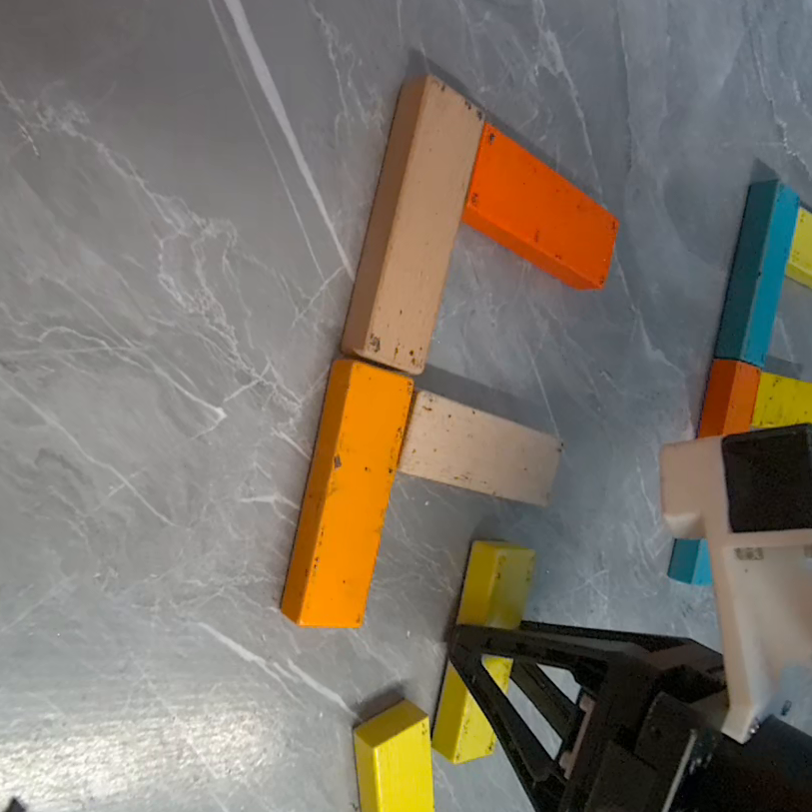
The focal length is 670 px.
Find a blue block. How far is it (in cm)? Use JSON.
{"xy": [772, 208], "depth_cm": 36.0}
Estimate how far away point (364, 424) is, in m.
0.230
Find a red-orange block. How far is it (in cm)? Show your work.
Position in the image: (526, 208)
Edge pixels: (516, 251), (562, 176)
Span in the image = √((562 − 516)² + (251 − 176)²) = 88 px
Physical span ≈ 3.5 cm
Depth = focal length × physical span / span in the image = 670 × 3.5 / 88 = 26.6 cm
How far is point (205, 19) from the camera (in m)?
0.192
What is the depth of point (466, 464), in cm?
26.0
